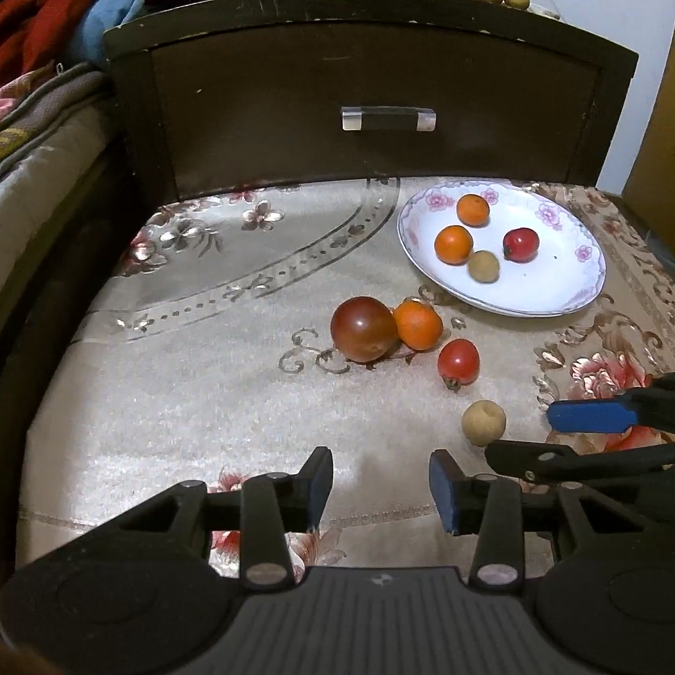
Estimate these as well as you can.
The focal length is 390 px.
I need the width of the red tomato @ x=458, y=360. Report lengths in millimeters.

29 millimeters

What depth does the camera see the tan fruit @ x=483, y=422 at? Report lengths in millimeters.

220 millimeters

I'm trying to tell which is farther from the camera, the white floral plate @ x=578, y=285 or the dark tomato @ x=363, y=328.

the white floral plate

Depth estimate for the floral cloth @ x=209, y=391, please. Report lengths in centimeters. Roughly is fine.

24 centimeters

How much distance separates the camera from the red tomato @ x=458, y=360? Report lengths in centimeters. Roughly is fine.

24 centimeters

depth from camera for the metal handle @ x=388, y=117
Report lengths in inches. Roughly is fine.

12 inches

